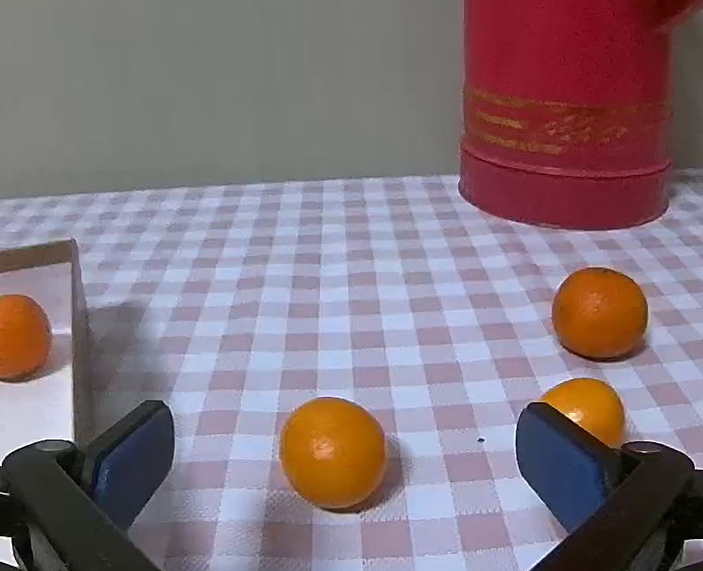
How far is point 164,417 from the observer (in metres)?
0.14

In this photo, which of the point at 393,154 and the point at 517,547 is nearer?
the point at 517,547

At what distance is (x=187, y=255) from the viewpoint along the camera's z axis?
0.39m

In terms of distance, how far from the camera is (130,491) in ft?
0.39

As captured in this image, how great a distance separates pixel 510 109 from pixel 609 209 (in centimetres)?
8.8

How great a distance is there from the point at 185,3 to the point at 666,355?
1.414ft

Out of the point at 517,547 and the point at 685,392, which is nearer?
the point at 517,547

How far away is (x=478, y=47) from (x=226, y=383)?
271 millimetres

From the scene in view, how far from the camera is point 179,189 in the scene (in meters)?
0.50

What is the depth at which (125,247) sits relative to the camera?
402 millimetres

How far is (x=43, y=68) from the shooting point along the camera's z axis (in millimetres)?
502

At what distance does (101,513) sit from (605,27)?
37.2 cm

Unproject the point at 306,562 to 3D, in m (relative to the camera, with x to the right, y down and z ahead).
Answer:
(-0.013, 0.081, 0.183)

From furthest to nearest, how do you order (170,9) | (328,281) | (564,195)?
(170,9), (564,195), (328,281)

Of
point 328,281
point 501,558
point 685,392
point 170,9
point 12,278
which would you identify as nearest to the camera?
point 501,558

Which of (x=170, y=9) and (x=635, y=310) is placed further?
(x=170, y=9)

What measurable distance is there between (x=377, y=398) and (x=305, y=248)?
0.15 meters

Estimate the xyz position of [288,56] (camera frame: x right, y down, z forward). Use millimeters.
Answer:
(-50, -182, 505)

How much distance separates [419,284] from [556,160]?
0.13 metres

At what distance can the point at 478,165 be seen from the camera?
433 mm

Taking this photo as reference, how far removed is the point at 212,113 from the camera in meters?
0.52

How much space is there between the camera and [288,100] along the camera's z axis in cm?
52.1

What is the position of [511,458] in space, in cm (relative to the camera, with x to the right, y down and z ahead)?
(5.5, 6.0, 22.0)
